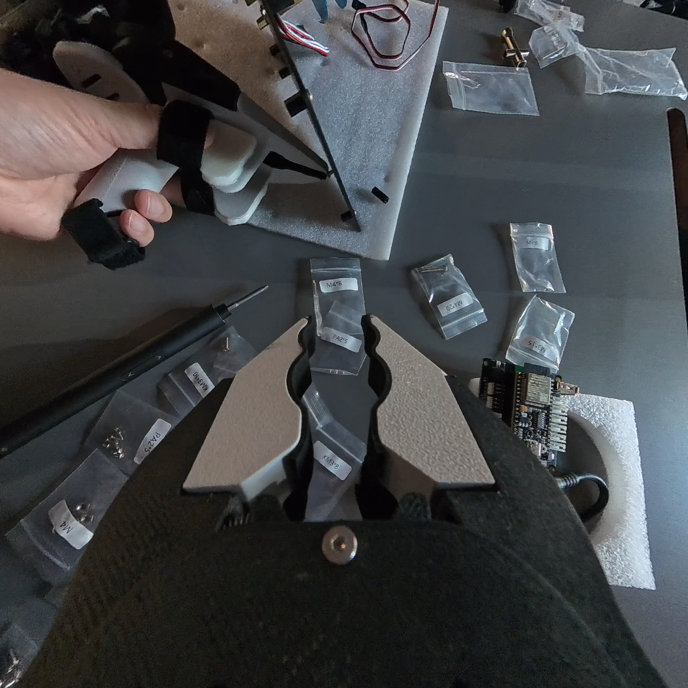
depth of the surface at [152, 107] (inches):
6
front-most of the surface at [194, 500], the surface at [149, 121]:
surface at [194, 500]
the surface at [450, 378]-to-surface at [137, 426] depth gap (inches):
4
